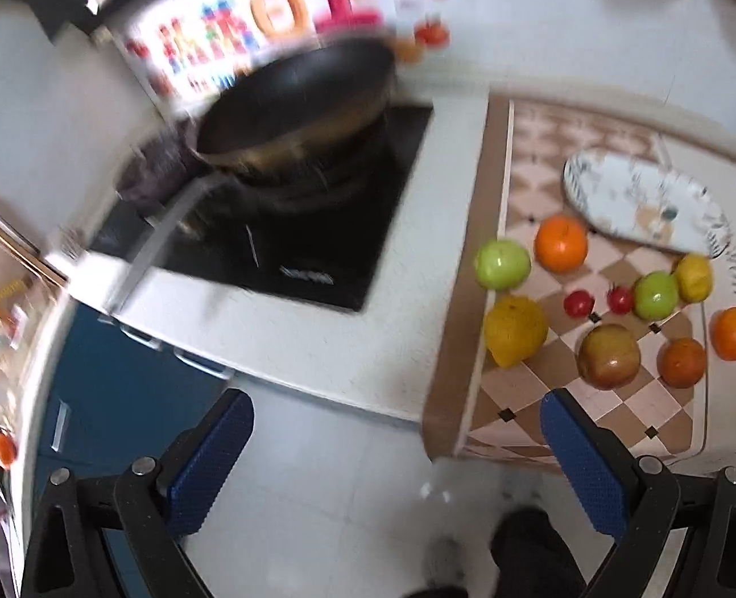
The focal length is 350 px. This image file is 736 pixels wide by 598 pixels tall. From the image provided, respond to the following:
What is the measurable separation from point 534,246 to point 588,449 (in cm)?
33.0

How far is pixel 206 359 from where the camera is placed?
0.406 metres

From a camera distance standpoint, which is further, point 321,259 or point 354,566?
point 354,566

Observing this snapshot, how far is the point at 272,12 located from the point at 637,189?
69.9cm

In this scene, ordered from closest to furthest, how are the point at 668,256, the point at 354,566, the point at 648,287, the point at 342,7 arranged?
the point at 648,287
the point at 668,256
the point at 342,7
the point at 354,566

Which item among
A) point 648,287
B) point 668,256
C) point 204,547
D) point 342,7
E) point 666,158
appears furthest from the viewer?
point 204,547

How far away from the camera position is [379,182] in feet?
1.520

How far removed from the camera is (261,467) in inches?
42.84

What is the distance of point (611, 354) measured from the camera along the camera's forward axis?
0.253 metres

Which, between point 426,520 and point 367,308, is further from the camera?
point 426,520

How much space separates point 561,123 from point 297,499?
1.241m

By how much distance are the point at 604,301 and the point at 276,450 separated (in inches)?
43.49

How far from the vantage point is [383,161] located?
483mm

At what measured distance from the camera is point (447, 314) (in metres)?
0.360

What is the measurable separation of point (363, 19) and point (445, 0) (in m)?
0.150

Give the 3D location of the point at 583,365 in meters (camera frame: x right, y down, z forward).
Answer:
(0.209, 0.067, 0.290)

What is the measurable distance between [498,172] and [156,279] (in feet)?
1.781

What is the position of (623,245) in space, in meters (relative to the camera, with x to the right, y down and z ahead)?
(0.314, -0.065, 0.345)

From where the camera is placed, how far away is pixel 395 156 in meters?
0.484

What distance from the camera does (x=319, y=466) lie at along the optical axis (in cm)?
104.6

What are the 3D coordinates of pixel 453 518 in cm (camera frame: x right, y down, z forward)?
(24.2, 66.3, 88.1)

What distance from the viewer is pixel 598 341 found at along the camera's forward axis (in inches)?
10.58
